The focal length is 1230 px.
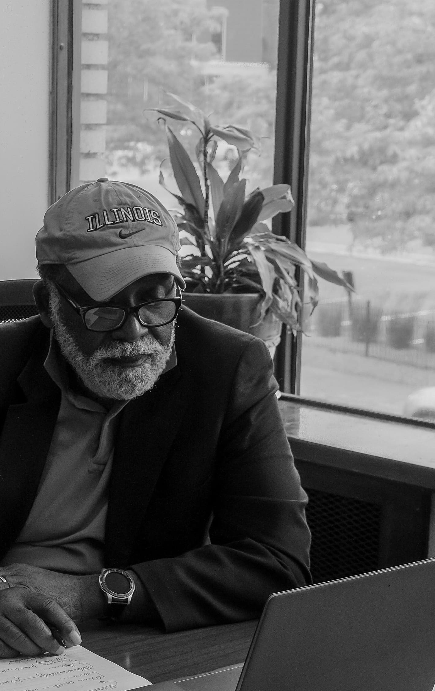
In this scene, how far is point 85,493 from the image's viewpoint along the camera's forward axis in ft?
6.42

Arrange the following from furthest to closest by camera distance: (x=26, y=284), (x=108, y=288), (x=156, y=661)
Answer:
1. (x=26, y=284)
2. (x=108, y=288)
3. (x=156, y=661)

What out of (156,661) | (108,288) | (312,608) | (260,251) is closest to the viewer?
(312,608)

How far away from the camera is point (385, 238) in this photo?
309 cm

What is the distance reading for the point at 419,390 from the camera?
10.1ft

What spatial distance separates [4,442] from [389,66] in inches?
63.0

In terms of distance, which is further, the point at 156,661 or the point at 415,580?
the point at 156,661

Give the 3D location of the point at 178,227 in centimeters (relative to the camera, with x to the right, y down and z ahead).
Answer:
(-8, -25, 266)

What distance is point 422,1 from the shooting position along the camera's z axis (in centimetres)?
297

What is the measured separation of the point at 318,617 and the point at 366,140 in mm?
2051

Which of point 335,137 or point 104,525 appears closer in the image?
point 104,525

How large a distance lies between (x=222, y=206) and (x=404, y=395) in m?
0.67

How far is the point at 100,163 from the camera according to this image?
11.1 ft

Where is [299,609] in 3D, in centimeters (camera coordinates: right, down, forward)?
(8, 26, 121)

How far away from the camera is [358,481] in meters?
2.70

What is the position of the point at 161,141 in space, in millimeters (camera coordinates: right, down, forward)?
(-154, -563, 3407)

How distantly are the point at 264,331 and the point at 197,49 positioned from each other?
91 cm

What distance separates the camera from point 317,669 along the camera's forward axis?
1277mm

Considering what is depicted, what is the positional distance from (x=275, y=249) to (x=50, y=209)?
1.02 metres

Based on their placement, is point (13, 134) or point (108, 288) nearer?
point (108, 288)

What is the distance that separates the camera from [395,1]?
301cm

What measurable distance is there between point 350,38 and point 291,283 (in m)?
0.68

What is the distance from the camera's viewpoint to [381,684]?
1.37 metres
